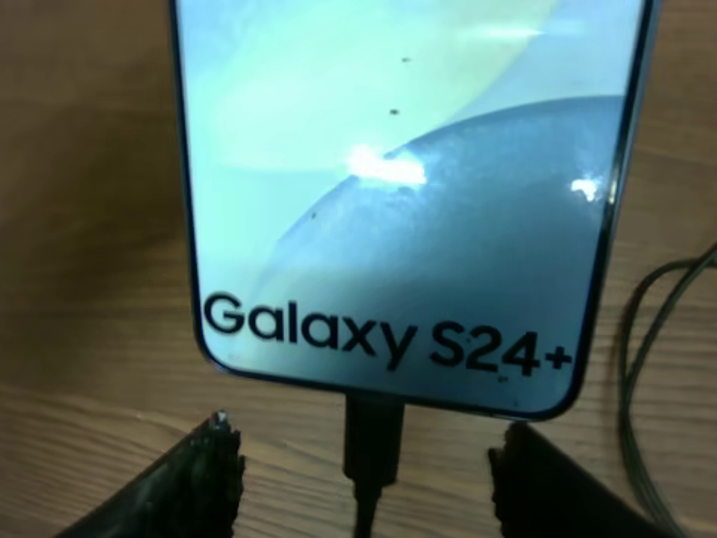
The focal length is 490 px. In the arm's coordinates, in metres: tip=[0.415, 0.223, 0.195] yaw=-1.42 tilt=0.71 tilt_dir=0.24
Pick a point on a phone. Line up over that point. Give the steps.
Phone: pixel (407, 127)
Where the gripper would land: (378, 443)
Offset right in the image ~ 0.006 m
Offset up in the image ~ 0.049 m
Image right, in the arm's axes = (cos(yaw), sin(yaw)) = (cos(-1.42), sin(-1.42)) = (0.150, -0.989)
Image up, in the arm's axes = (-sin(yaw), cos(yaw)) = (0.989, 0.150)
Move = offset right * image right + offset up * image up = 0.006 * (0.150, -0.989) + 0.049 * (0.989, 0.150) = (0.049, 0.001) m
Target = tip + move = (0.415, 0.223) + (0.049, 0.001) = (0.464, 0.224) m
Distance to move = sqrt(0.049**2 + 0.001**2) = 0.049 m
Lined up before moving (within 0.02 m)? 0.049 >= 0.02, so no
